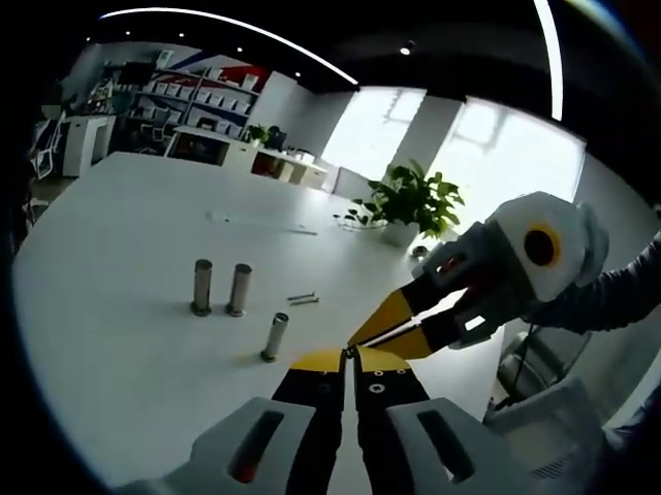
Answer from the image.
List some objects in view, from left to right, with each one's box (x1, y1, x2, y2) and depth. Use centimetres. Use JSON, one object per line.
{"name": "metal cylinder", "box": [190, 259, 213, 317], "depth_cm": 20.4}
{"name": "white cabinet", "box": [223, 141, 257, 173], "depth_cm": 239.1}
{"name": "metal cylinder", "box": [226, 264, 252, 317], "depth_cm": 23.1}
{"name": "green potted plant", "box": [247, 125, 270, 147], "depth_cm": 273.8}
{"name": "metal cylinder", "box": [260, 312, 289, 362], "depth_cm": 18.5}
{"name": "white chair", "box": [332, 167, 372, 200], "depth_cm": 177.5}
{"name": "green potted plant", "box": [345, 160, 464, 246], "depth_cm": 81.2}

